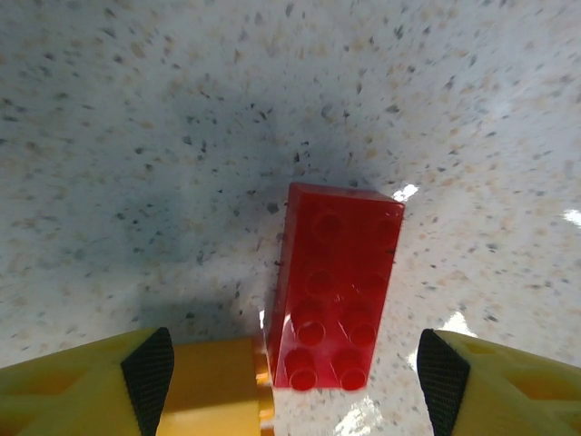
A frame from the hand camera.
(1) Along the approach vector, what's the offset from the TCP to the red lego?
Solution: Roughly 1.8 cm ahead of the tips.
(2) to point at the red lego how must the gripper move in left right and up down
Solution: Just 1.3 cm right and 2.5 cm up.
